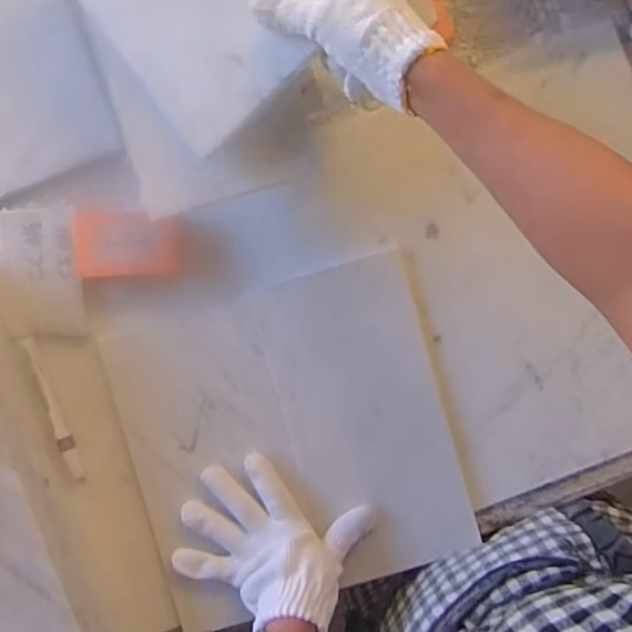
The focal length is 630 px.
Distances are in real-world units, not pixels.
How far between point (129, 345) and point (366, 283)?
0.765 ft

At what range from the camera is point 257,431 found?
1.992 ft

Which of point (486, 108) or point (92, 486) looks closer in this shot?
point (486, 108)

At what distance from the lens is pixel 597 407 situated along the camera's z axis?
63.0 cm

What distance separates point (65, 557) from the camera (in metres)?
0.568

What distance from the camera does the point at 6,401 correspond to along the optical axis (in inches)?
22.09

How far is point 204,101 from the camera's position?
49.3 cm

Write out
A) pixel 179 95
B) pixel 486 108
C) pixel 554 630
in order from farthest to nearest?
pixel 179 95, pixel 486 108, pixel 554 630

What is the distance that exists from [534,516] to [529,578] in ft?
0.337

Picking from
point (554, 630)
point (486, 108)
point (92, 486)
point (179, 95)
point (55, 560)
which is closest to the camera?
point (554, 630)

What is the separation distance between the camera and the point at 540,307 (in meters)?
0.626

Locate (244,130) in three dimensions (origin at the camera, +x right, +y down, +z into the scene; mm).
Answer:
(-56, -146, 496)

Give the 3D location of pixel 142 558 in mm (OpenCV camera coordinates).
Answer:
(-170, 237, 618)

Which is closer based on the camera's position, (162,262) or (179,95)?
(179,95)

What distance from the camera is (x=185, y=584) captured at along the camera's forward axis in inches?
24.06

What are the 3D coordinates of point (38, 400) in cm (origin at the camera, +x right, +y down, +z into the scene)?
(-26.4, 8.0, 59.9)

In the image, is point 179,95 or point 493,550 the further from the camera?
point 493,550

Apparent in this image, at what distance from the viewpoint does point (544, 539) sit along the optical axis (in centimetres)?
55.3

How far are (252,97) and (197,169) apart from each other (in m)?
0.070

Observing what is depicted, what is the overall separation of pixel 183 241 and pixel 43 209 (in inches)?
5.56

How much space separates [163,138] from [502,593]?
0.460 metres

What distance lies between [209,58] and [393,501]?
427 millimetres

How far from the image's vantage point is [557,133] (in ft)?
1.304
